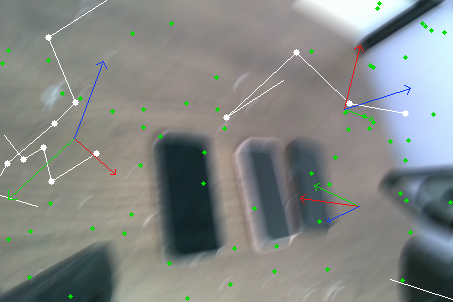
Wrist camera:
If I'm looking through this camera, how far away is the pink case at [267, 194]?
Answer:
45.1 centimeters
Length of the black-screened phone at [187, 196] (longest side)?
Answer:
15.2 centimeters
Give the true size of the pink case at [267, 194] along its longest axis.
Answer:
15.3 centimeters
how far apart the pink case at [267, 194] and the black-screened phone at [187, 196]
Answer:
12.7 centimeters
